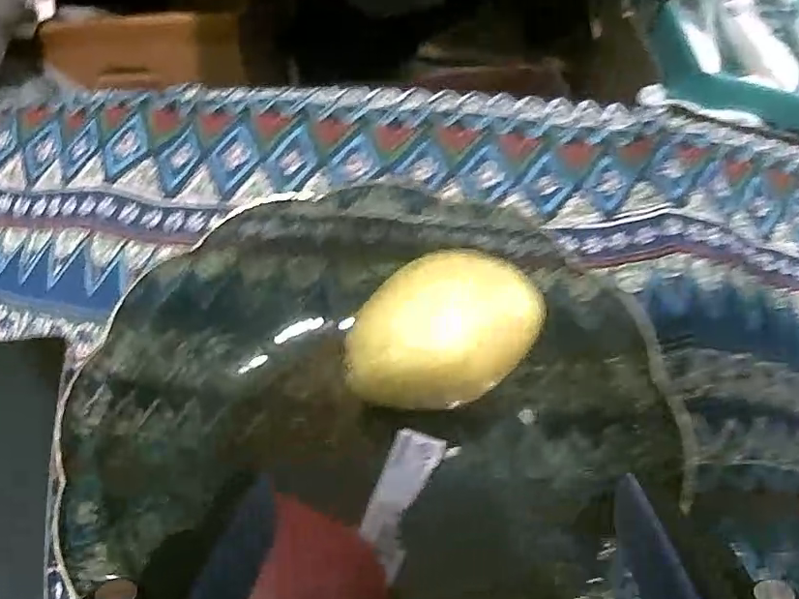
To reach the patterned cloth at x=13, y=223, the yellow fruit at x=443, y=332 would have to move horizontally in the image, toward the left.
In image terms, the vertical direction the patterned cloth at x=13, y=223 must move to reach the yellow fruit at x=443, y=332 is down.
